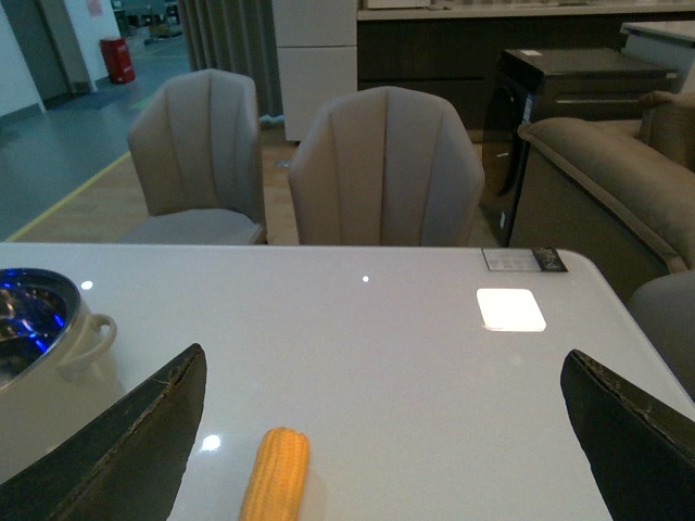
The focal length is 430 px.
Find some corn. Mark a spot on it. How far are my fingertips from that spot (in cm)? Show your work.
Where the fingertips would meet: pixel (381, 362), depth ≈ 10.0 cm
Corn: pixel (276, 483), depth ≈ 37.6 cm
Ahead = object depth - fingertip depth = 37.6 - 10.0 = 27.6 cm
Right of the fingertips ≈ -7.0 cm
Down from the fingertips ≈ 16.8 cm
Straight-line distance = √(ahead² + right² + down²) = √(27.6² + (-7.0)² + 16.8²) = 33.1 cm
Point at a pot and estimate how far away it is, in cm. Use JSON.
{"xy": [57, 357], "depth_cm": 39.6}
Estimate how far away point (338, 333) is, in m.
0.631
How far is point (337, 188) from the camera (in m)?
1.028
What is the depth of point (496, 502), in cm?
41.8
